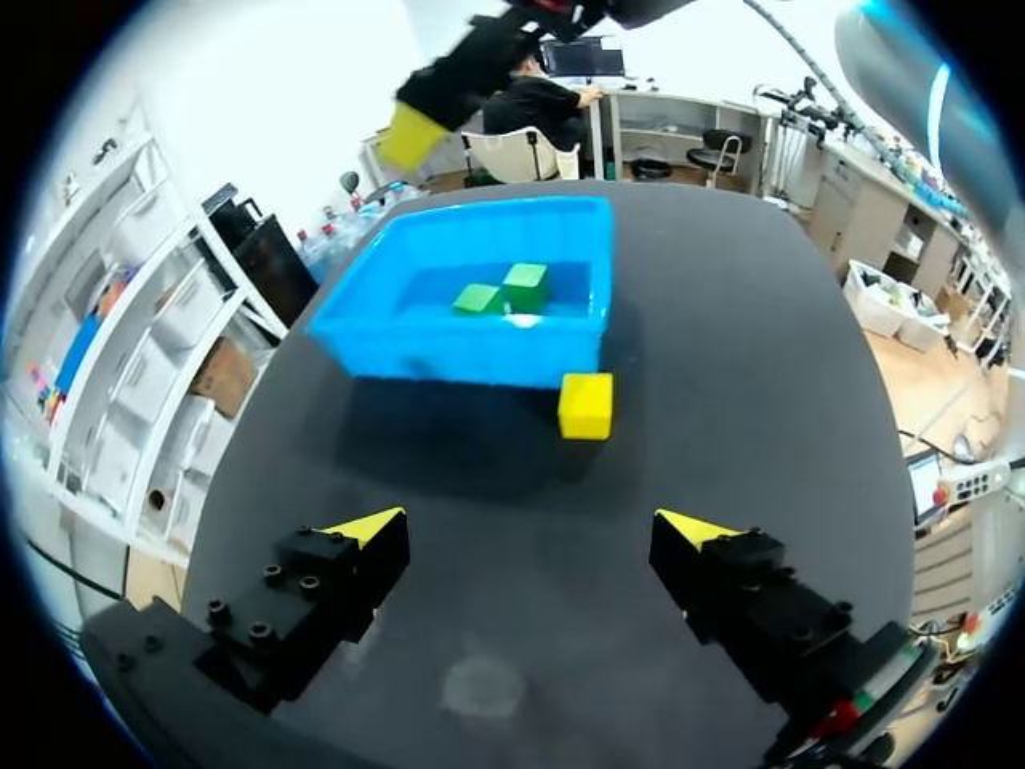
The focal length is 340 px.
How wide must the gripper open to fit around the yellow cube seen at (585, 399)?
(1) 32 mm
(2) 14 mm
(3) 21 mm
(4) 10 mm
(1)
